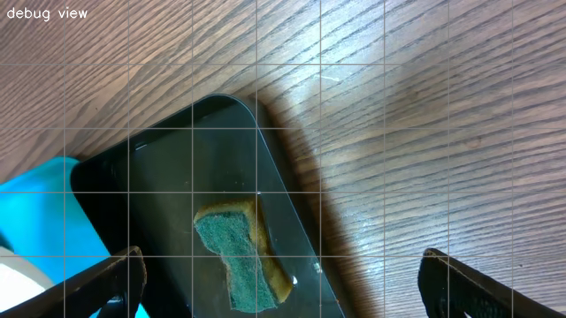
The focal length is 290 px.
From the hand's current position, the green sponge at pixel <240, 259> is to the left.
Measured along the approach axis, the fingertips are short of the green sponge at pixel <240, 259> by 10 cm.
